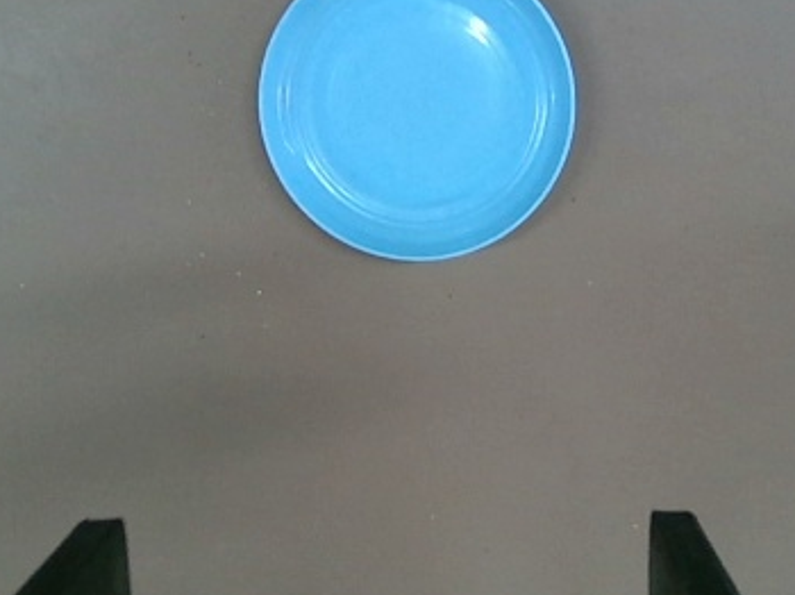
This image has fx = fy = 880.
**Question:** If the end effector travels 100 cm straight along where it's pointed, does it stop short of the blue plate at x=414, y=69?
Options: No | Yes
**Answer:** No

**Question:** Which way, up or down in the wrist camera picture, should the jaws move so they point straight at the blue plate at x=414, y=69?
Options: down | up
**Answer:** up

